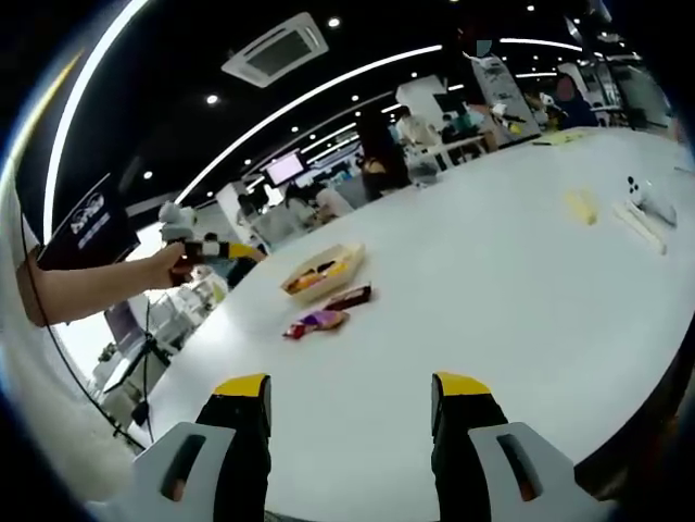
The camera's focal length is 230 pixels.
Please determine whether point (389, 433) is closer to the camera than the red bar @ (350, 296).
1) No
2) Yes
2) Yes
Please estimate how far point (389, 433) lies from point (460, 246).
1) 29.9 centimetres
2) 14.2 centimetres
1) 29.9 centimetres
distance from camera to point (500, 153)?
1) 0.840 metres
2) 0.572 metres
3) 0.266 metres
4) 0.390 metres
1) 0.840 metres
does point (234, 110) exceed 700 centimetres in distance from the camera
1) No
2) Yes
1) No
